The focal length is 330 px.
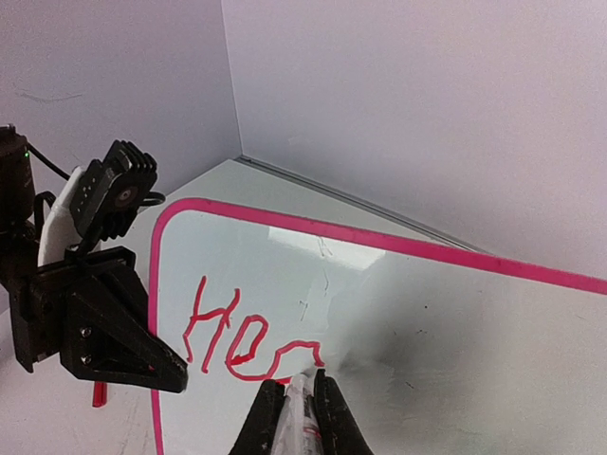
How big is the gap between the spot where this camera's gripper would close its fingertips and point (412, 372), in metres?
0.054

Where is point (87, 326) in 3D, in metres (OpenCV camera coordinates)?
(-0.119, 0.056, 0.155)

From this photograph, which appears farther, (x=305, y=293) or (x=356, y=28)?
(x=356, y=28)

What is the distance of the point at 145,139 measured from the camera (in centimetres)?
56.2

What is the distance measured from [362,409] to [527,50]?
42.5 cm

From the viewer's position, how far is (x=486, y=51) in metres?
0.330

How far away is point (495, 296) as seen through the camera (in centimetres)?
11.1

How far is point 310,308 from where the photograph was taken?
0.135 meters

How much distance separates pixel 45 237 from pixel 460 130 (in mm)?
487

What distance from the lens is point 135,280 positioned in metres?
0.187

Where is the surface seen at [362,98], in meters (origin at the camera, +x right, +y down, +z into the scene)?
(0.108, -0.211, 0.495)

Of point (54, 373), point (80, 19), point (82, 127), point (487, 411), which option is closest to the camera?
point (487, 411)

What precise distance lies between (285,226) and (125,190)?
3.50 inches

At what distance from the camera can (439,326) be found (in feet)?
0.390

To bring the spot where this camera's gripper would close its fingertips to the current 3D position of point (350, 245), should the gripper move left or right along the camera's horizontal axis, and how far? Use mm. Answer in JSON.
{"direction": "right", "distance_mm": 19}

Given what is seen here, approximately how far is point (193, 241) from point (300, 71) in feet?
1.611

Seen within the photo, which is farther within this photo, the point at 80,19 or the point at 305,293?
the point at 80,19

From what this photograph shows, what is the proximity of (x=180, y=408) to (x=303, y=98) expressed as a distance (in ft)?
1.782

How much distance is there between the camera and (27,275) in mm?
139

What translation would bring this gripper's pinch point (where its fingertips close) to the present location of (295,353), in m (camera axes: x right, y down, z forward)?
(-0.003, 0.004, 0.043)

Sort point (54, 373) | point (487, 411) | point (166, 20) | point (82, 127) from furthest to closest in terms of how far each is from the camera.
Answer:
point (166, 20), point (82, 127), point (54, 373), point (487, 411)

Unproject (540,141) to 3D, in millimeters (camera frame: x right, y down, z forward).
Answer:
(324, -115, 342)

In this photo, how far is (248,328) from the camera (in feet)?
0.471

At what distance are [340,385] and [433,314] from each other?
50 mm

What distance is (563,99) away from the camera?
0.290 metres

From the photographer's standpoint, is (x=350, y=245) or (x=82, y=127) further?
(x=82, y=127)

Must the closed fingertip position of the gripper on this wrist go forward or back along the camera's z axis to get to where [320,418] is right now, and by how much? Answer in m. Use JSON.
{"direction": "back", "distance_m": 0.019}
